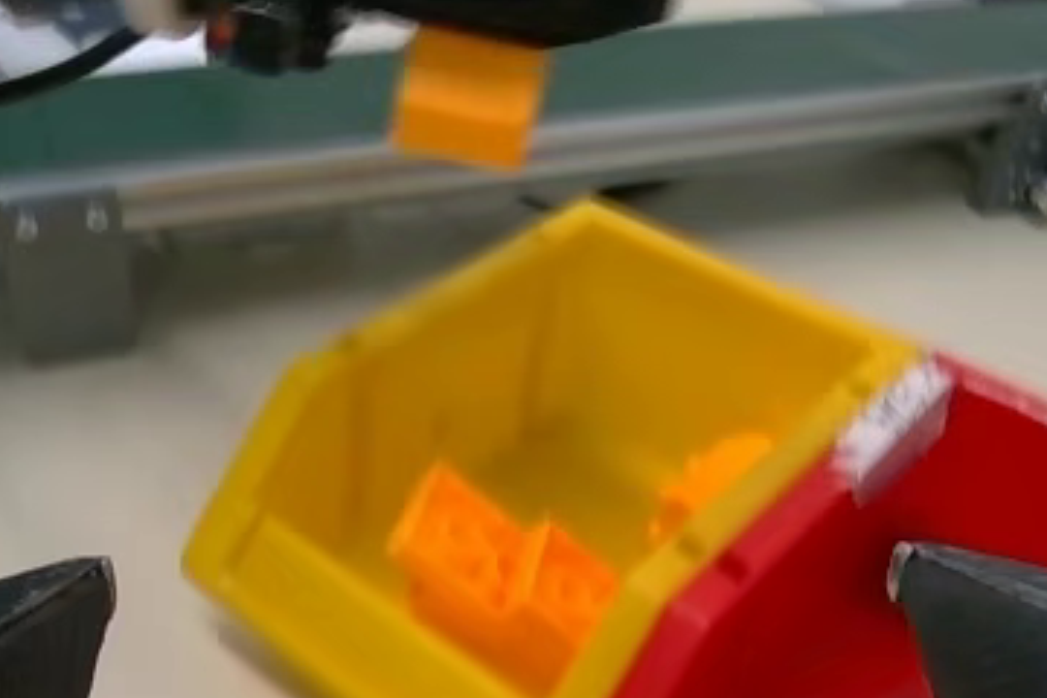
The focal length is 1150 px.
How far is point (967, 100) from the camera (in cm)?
51.4
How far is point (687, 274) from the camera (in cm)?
35.4
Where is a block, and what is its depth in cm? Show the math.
Location: (472, 88)
Opposite edges: (396, 86), (535, 114)
Size in pixels = √((535 - 396)² + (114 - 86)²) = 142 px
Physical size ≈ 2.9 cm
Depth = focal length · physical size / size in pixels = 1150 · 2.9 / 142 = 23.5 cm
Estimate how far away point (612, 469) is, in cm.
38.3
